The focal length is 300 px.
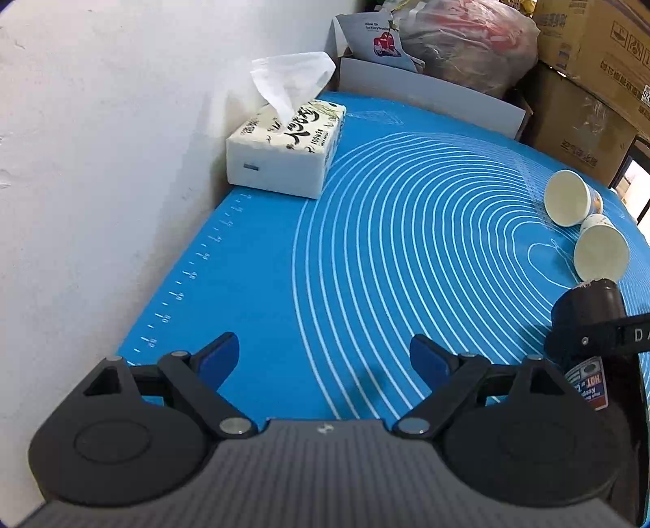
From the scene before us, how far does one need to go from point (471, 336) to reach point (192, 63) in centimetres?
28.9

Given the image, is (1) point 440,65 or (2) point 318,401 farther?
(1) point 440,65

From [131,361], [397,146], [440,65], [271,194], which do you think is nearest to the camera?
[131,361]

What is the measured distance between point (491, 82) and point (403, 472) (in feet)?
2.064

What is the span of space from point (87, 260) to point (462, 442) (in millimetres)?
202

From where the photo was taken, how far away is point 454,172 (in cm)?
34.4

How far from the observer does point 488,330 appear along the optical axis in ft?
0.652

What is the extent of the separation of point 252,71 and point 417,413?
0.278 m

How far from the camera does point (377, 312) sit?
20.3cm

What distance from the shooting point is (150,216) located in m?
0.196

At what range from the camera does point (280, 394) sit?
16.0cm

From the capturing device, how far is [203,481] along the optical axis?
0.042 m

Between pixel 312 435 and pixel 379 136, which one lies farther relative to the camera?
pixel 379 136

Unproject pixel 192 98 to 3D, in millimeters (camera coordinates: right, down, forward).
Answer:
(-105, -132, 195)

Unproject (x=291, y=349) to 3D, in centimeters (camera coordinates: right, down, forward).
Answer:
(-2.2, 5.1, 18.0)

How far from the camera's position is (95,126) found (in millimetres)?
120

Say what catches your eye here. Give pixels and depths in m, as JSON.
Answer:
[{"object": "tissue box", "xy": [284, 150], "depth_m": 0.240}, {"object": "plastic bag", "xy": [467, 41], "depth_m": 0.418}, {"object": "white wall", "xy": [102, 163], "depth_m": 0.135}]

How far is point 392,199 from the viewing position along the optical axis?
11.36 inches
